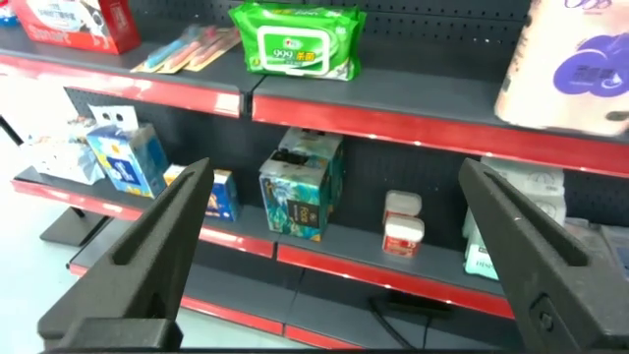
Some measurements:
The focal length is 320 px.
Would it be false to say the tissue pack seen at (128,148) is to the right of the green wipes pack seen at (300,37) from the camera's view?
yes
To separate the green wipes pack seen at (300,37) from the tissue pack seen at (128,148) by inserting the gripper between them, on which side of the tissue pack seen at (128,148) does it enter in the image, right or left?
right
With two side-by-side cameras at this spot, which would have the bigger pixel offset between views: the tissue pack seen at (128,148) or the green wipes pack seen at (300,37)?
the green wipes pack
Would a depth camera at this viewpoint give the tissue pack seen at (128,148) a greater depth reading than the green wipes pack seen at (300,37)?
yes
